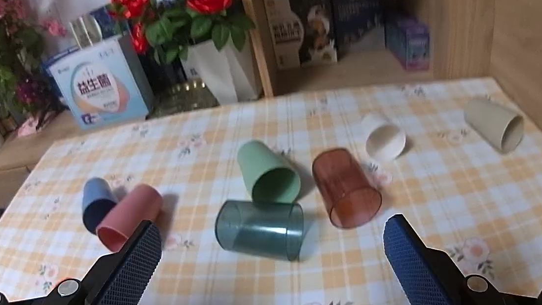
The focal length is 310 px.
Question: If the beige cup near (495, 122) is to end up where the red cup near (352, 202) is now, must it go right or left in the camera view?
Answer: Left

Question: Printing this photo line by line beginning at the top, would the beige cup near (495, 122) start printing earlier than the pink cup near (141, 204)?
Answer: Yes

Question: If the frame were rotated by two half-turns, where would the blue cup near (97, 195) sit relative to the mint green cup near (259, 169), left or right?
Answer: Left

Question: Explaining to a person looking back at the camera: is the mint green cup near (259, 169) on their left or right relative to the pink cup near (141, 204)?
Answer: Left

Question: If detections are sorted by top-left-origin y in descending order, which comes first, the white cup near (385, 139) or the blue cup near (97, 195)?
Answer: The blue cup

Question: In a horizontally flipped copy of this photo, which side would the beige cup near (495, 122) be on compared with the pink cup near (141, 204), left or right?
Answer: Left

